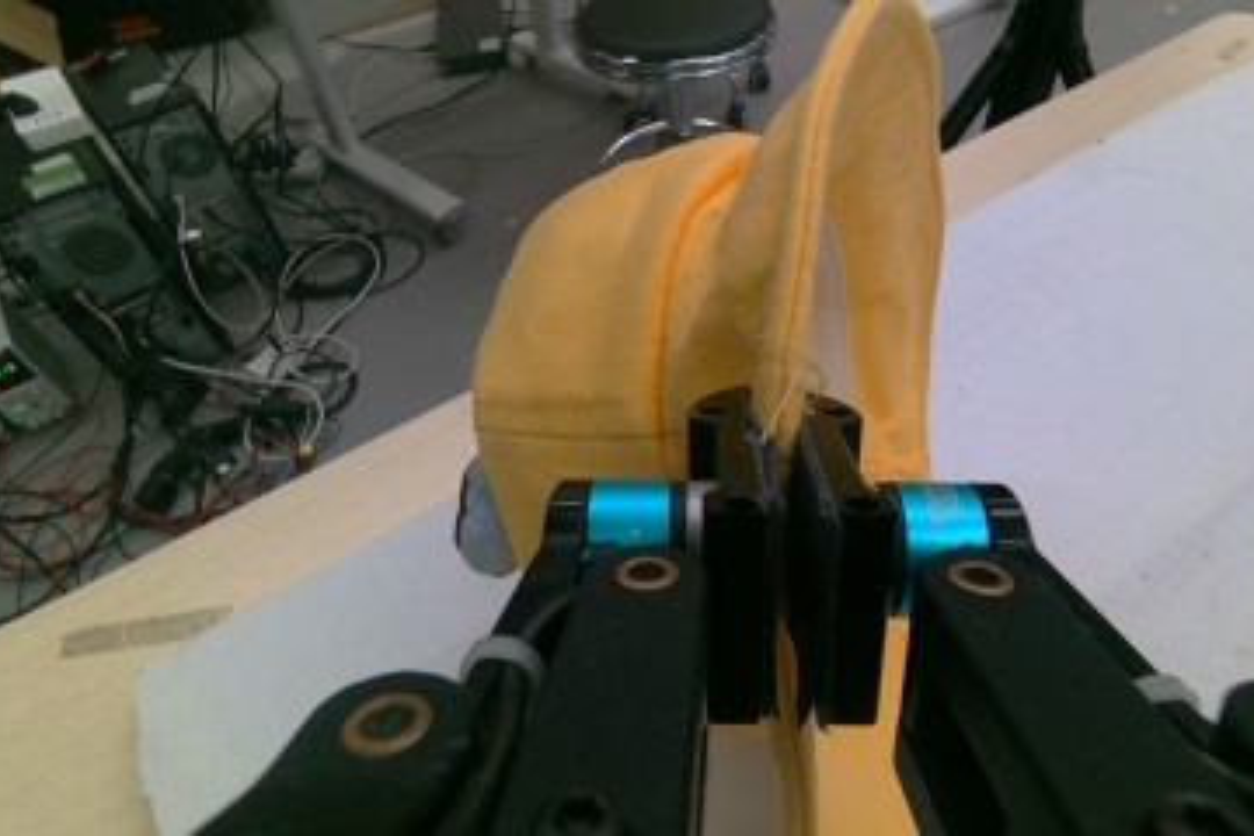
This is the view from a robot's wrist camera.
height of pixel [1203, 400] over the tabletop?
0.0 cm
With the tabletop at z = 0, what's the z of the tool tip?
18.3 cm
